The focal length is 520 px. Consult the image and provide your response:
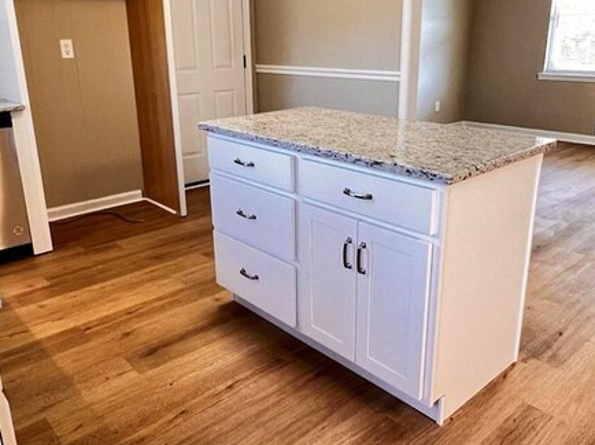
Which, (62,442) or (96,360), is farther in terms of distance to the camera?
(96,360)

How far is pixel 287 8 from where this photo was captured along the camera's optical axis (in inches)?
161

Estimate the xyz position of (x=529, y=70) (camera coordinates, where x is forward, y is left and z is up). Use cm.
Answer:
(615, -281, 185)

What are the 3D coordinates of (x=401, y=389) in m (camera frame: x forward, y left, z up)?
(1.75, -0.34, -0.55)

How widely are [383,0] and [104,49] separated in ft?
6.43

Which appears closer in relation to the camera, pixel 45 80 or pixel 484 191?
pixel 484 191

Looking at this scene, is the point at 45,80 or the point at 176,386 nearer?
the point at 176,386

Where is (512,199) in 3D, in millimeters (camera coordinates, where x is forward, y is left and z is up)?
(1675, -695, 77)

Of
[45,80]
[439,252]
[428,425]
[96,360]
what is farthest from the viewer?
[45,80]

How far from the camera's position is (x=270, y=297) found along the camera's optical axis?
2.18m

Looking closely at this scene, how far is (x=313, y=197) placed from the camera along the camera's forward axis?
1817mm

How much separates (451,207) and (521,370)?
37.0 inches

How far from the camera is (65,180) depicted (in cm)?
364

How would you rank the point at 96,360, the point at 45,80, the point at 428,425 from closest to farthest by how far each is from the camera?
the point at 428,425 < the point at 96,360 < the point at 45,80

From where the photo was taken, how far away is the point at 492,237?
1662 millimetres

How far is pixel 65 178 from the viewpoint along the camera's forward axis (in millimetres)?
3637

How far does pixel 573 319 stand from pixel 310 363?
1226 millimetres

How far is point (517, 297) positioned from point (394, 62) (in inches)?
81.1

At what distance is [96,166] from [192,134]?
2.79 ft

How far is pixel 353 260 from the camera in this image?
174 centimetres

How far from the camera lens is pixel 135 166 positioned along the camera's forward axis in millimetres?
3968

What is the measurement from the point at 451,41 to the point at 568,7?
1329 mm

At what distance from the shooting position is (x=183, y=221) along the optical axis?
362 centimetres
